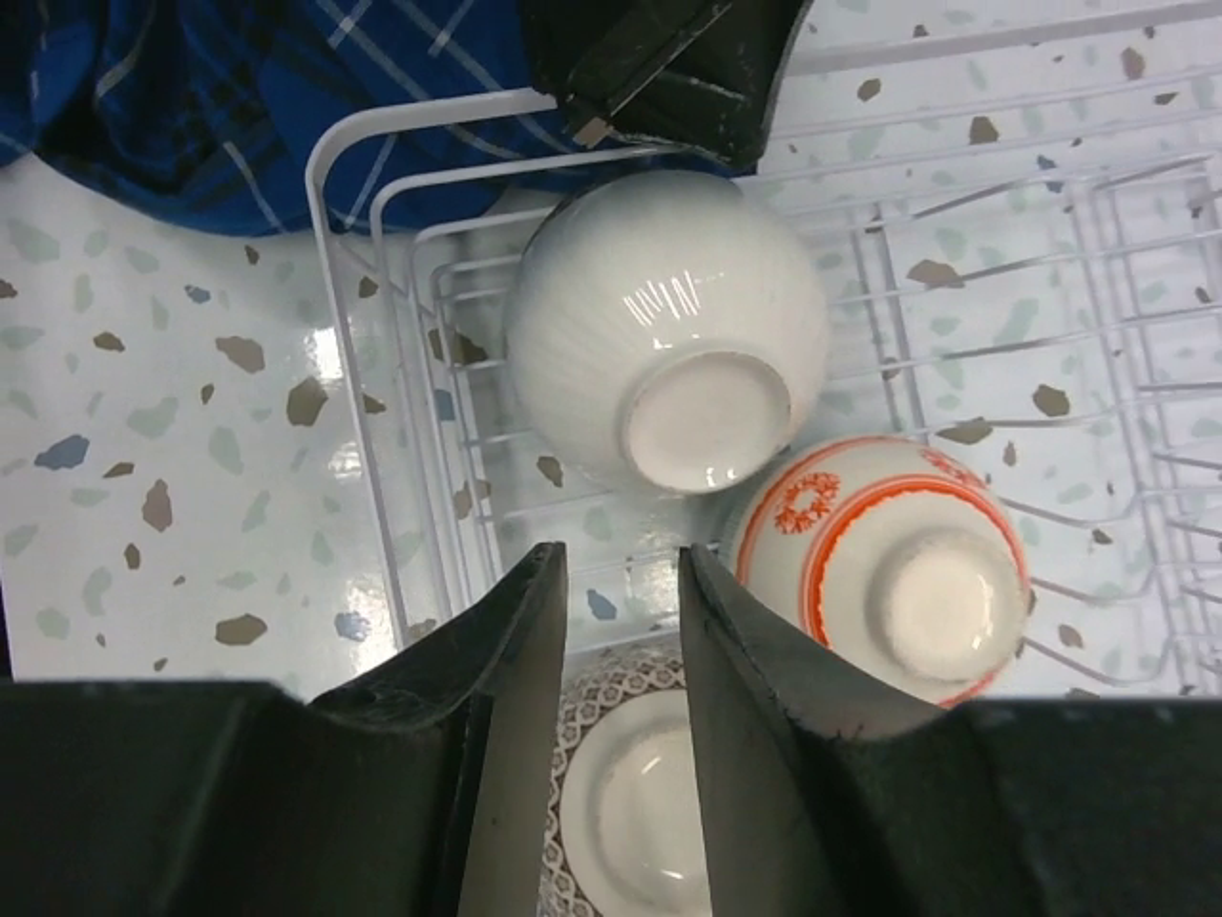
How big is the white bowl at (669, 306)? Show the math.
Real span ≈ 10.6 cm
Edge pixels: (506, 332), (827, 332)
Span in pixels = 827 - 506 = 321 px
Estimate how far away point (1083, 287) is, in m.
0.354
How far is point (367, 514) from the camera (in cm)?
31.6
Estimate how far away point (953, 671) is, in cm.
23.6
